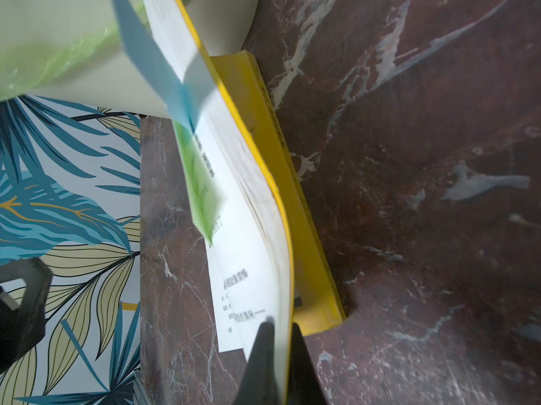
The distance from the camera to the point at (92, 340) is 57 cm.
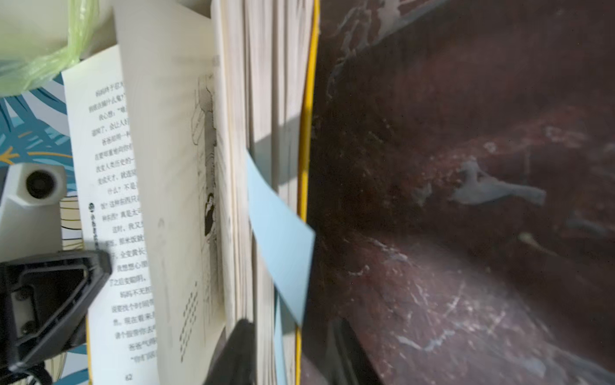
The distance from the camera to the point at (559, 27) is 8 cm.
